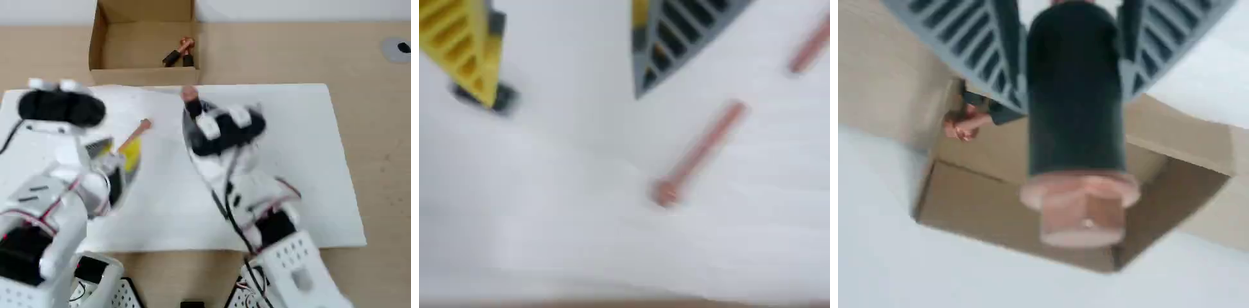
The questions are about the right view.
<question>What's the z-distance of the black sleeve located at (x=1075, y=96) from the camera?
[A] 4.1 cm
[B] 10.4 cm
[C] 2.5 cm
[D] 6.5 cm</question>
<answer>[B]</answer>
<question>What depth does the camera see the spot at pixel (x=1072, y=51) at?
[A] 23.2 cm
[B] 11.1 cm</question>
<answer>[B]</answer>
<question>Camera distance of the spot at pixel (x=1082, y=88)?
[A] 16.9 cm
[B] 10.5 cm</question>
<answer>[B]</answer>
